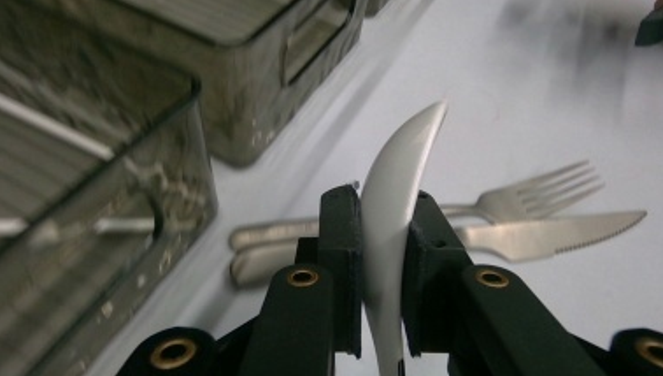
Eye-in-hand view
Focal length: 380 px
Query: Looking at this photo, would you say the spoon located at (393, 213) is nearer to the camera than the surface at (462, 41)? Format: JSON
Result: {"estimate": true}
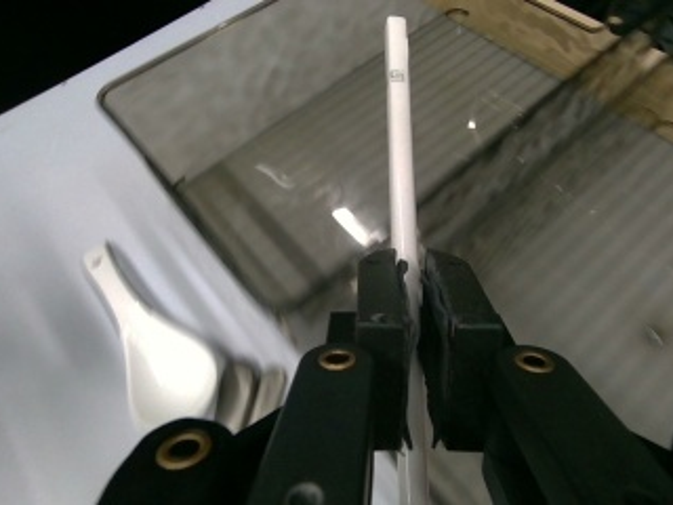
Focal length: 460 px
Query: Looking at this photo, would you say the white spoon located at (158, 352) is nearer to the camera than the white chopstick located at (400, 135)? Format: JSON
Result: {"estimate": false}
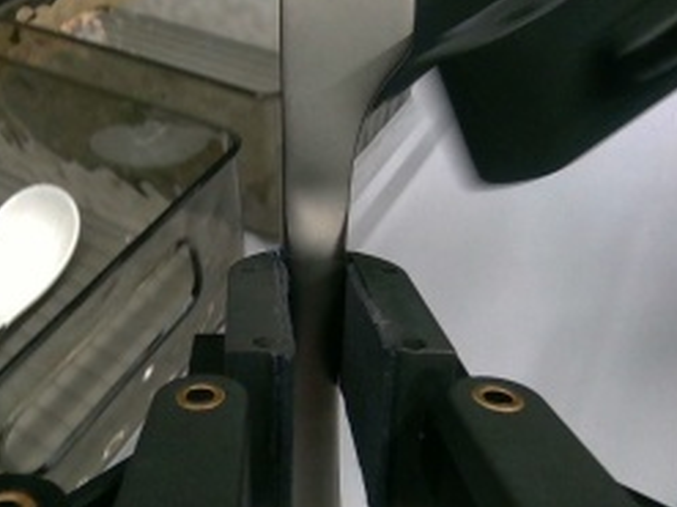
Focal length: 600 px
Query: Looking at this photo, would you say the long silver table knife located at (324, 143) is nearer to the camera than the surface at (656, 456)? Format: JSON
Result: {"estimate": true}
